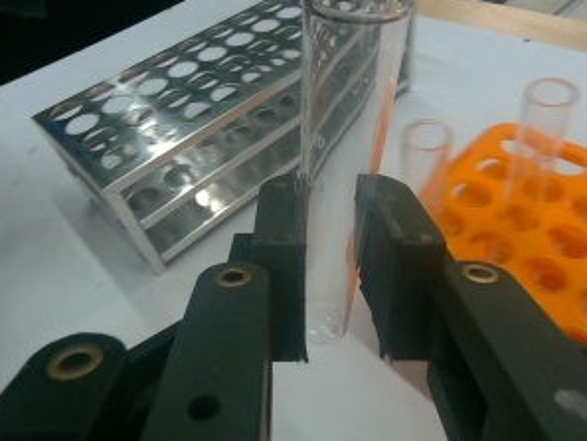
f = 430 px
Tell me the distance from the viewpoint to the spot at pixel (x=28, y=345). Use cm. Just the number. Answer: 23.9
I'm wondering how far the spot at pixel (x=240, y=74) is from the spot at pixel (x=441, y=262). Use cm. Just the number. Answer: 21.1
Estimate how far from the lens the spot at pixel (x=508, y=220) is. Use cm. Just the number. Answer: 18.7
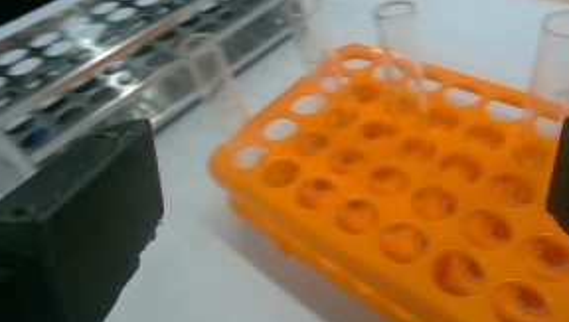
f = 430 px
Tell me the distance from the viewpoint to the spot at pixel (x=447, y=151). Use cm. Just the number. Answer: 18.7
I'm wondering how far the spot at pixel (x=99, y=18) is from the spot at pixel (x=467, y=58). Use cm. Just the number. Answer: 26.6
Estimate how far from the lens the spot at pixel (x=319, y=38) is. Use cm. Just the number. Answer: 17.5
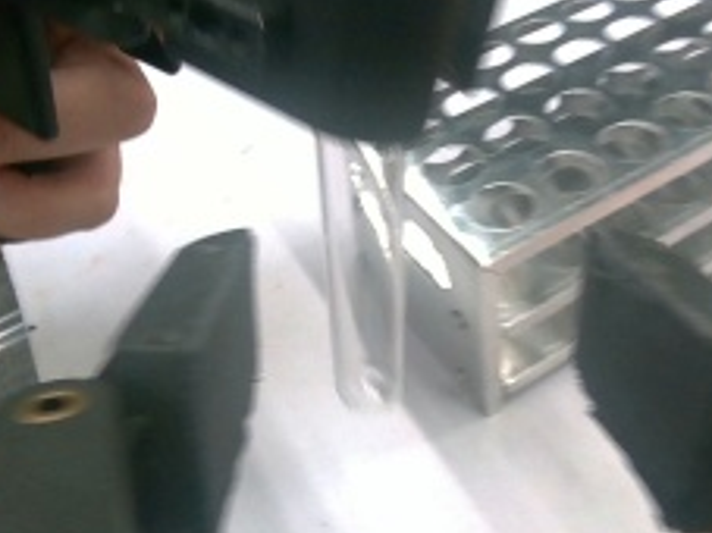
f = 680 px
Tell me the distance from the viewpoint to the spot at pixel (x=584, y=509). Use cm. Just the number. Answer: 19.9
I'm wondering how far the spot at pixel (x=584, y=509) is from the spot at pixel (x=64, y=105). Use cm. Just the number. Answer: 17.8
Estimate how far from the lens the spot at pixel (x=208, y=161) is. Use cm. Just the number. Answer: 36.1
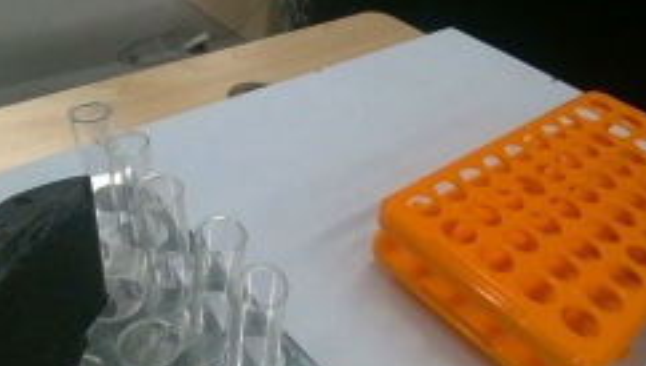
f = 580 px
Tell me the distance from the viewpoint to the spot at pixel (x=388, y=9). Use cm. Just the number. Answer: 148.3
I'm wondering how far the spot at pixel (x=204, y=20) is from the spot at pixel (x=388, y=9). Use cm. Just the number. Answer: 90.9
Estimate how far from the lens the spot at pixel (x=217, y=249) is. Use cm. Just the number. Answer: 16.8
